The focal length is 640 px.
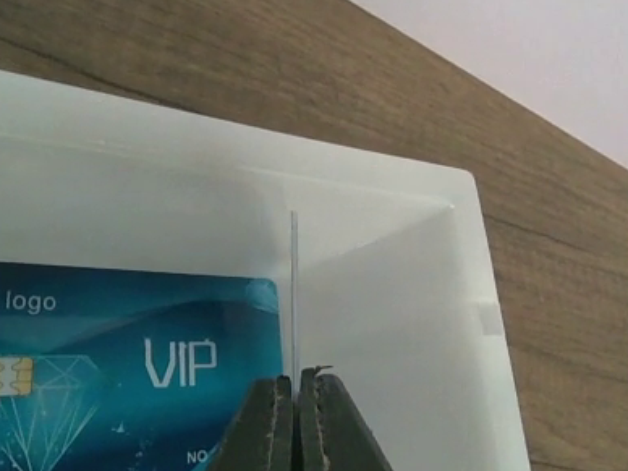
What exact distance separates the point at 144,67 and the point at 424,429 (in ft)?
0.450

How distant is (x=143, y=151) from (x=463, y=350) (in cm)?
7.9

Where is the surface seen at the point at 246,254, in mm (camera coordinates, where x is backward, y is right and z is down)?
(-165, -18, 5)

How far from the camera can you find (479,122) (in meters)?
0.298

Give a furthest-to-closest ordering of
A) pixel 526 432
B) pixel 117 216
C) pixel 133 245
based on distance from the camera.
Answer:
pixel 526 432 > pixel 133 245 > pixel 117 216

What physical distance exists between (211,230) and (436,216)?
5.1 centimetres

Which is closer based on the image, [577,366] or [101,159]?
[101,159]

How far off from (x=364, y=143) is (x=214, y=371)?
0.114m

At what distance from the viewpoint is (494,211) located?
0.284 metres

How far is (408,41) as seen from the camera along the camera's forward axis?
28.5 centimetres

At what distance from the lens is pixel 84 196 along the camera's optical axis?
0.113 m

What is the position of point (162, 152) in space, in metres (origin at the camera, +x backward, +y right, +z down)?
(-0.105, -0.026, -0.014)

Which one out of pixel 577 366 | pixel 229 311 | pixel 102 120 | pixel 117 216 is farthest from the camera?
pixel 577 366

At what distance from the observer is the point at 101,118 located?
0.327ft

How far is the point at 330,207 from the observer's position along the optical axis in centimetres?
13.6

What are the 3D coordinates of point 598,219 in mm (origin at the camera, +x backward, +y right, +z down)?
(-333, 147, -9)

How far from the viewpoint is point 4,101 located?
0.090 m

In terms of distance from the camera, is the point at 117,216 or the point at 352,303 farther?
the point at 352,303

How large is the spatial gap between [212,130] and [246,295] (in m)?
0.081

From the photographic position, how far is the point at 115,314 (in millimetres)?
161

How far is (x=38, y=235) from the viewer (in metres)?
0.134
